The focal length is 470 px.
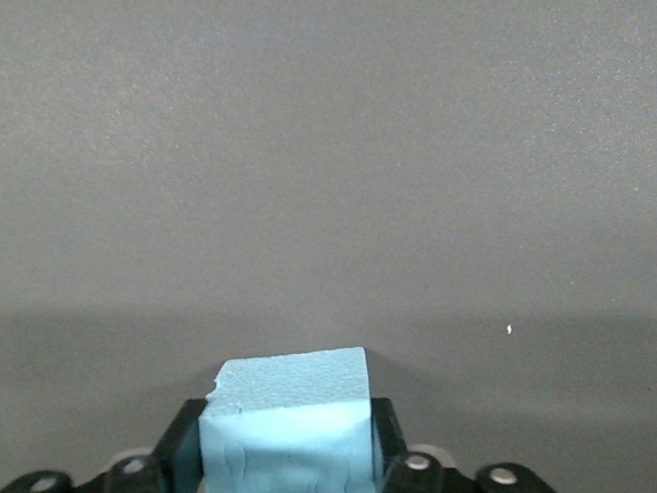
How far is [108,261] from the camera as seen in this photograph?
19.3 centimetres

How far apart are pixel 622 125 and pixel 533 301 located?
0.248 ft

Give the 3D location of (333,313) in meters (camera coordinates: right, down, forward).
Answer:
(0.002, 0.028, 0.192)

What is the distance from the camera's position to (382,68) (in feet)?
0.607

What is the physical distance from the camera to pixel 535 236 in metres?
0.187

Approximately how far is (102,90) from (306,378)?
141mm

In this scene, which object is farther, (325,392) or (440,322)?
(440,322)

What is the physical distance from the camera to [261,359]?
19.2 cm

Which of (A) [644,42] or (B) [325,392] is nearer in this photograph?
(B) [325,392]

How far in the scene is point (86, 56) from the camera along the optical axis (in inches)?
7.42

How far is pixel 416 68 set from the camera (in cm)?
18.5

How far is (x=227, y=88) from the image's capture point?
188 millimetres

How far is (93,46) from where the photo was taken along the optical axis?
188 mm

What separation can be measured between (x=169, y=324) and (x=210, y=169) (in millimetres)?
67

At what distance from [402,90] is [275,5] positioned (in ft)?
0.195

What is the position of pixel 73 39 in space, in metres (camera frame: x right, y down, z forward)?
(-0.103, -0.083, 0.188)

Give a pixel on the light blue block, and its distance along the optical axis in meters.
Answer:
[289,454], 0.141 meters
